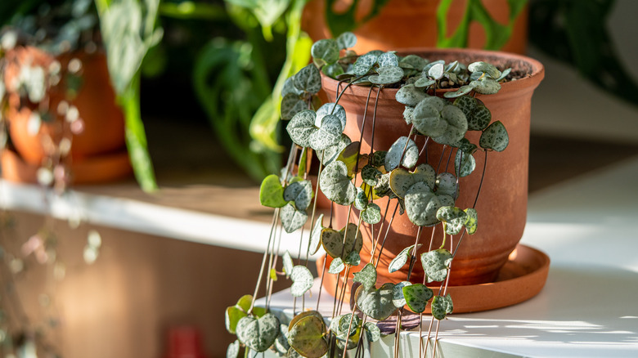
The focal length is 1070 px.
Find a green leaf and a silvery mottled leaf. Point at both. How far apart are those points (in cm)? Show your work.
Green leaf: pixel (376, 302), depth ≈ 50.5 cm
Silvery mottled leaf: pixel (258, 332), depth ≈ 52.8 cm
Difference across the image ≈ 5.9 cm
Depth difference = 52.8 - 50.5 = 2.3 cm
Straight-line distance = sqrt(difference across the image^2 + depth difference^2) = sqrt(5.9^2 + 2.3^2) = 6.3 cm
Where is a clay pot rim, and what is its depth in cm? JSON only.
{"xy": [460, 52], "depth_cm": 62.5}
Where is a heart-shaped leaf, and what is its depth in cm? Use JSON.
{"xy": [411, 178], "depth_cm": 50.9}
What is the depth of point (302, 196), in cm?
52.9
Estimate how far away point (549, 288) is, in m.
0.592
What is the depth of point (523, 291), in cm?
56.8
